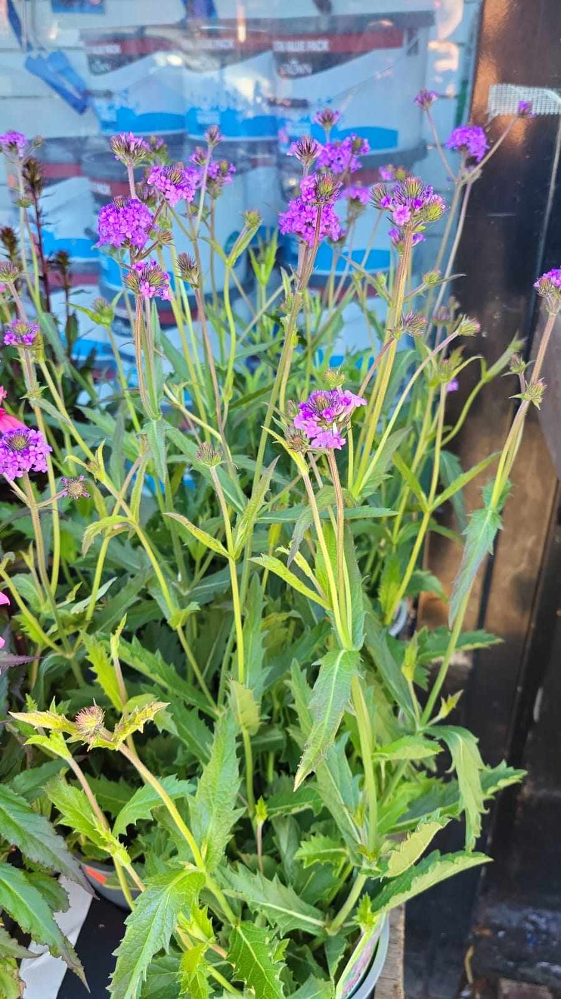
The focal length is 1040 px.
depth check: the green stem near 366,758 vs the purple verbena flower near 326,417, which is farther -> The green stem
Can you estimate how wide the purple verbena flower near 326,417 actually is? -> 1.6 in
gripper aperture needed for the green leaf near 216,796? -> 1.2 in
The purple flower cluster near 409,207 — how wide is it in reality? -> 2.1 in
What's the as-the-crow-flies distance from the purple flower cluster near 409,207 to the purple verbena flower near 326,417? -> 7.2 in
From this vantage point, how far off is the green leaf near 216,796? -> 31.3 in
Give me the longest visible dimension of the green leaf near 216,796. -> 4.7 in
